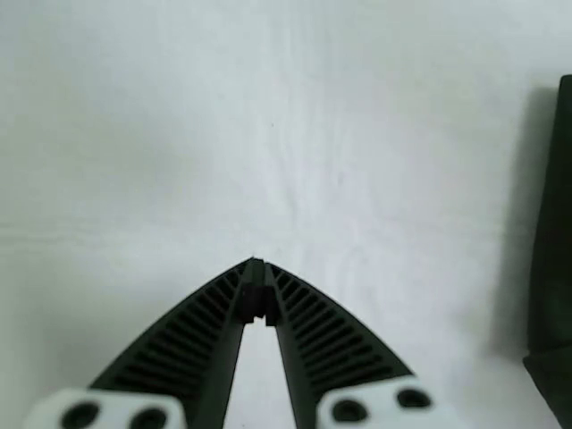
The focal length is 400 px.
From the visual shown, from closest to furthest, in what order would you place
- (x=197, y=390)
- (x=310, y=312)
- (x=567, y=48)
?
(x=197, y=390), (x=310, y=312), (x=567, y=48)

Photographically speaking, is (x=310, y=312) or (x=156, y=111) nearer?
(x=310, y=312)

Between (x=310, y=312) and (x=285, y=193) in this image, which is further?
(x=285, y=193)

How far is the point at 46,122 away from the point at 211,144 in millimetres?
79

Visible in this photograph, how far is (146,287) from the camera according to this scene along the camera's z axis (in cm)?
20.1

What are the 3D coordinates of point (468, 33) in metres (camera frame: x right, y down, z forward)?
(0.074, -0.073, 0.164)

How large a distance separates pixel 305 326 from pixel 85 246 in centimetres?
14.5

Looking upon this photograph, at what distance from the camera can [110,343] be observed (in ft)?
0.687

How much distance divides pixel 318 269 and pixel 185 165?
79mm

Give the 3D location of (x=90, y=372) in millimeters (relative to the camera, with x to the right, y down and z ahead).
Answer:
(-103, 83, 214)

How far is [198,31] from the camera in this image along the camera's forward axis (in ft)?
0.573

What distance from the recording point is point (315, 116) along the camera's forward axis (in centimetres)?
17.6

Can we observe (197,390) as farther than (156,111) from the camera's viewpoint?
No

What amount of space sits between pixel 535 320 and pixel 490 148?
0.076 m

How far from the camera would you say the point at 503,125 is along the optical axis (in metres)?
0.169

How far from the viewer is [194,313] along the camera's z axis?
0.104 m

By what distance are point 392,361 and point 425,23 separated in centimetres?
13.8

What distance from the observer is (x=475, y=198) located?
176 mm

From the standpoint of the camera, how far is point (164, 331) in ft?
0.314

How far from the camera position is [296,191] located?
184mm

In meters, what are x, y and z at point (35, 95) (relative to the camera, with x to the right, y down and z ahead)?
(-0.116, -0.056, 0.188)

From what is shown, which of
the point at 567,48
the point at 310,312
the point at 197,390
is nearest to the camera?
the point at 197,390

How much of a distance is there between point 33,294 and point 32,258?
0.019 metres
